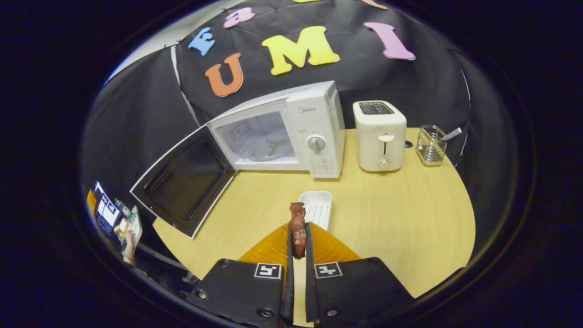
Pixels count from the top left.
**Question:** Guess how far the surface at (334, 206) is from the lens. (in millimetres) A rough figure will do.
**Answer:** ~314 mm

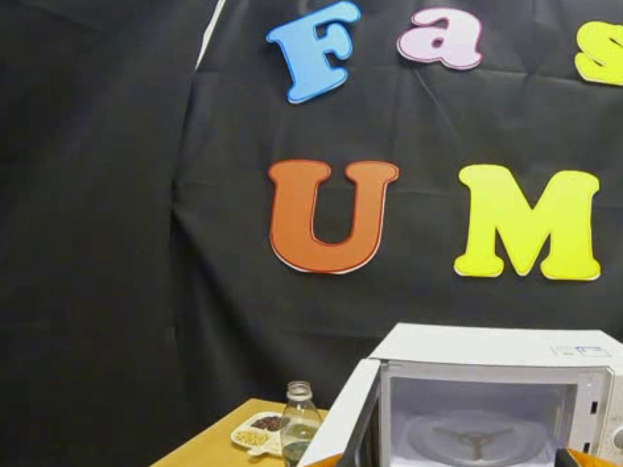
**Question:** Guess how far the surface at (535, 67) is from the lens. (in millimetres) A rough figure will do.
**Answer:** ~889 mm

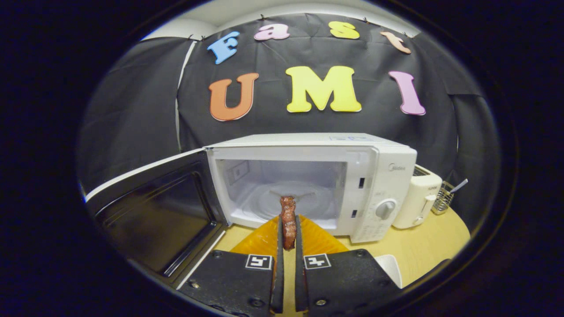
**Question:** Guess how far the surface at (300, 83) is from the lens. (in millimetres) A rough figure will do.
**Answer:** ~613 mm

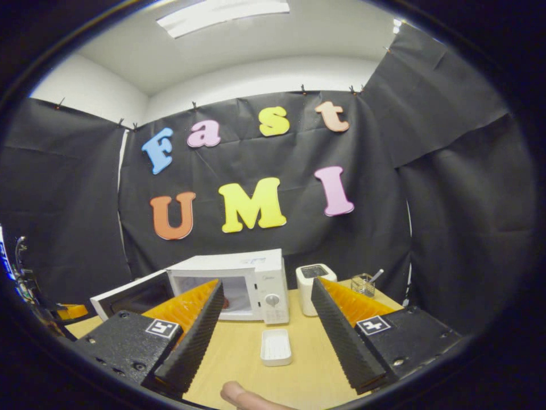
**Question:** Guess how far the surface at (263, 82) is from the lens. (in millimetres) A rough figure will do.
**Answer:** ~1323 mm

